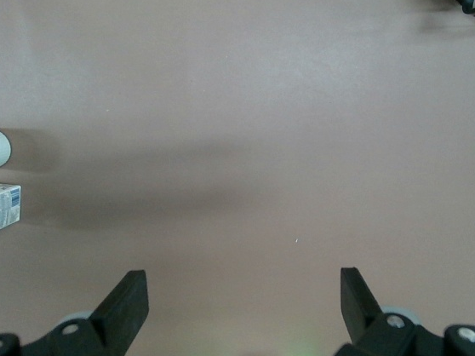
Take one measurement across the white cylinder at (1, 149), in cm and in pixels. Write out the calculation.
True size ≈ 5.9 cm
Endpoints: (1, 133), (1, 165)
Size in pixels = 165 - 133 = 32 px
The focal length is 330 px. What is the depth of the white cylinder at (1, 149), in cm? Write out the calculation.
Depth = focal length · true size / size in pixels = 330 · 5.9 / 32 = 60.8 cm
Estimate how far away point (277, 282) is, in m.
0.67
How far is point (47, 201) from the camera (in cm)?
63.3
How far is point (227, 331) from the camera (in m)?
0.69
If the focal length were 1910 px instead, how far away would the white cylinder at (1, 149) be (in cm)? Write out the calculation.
Depth = focal length · true size / size in pixels = 1910 · 5.9 / 32 = 352.2 cm
